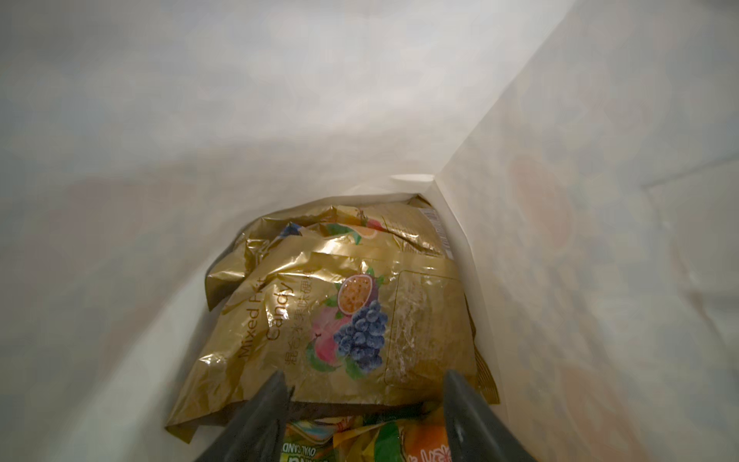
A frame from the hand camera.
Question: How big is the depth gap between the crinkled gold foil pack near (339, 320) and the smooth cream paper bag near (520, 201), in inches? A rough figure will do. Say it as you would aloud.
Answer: Two inches.

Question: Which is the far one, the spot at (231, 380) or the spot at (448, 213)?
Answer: The spot at (448, 213).

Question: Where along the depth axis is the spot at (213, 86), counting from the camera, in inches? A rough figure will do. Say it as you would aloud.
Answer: Three inches.

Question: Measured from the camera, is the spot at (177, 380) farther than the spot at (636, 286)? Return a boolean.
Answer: True

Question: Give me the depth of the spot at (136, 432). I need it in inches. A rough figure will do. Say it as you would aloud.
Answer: Five inches.

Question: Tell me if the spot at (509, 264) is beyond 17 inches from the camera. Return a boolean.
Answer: False

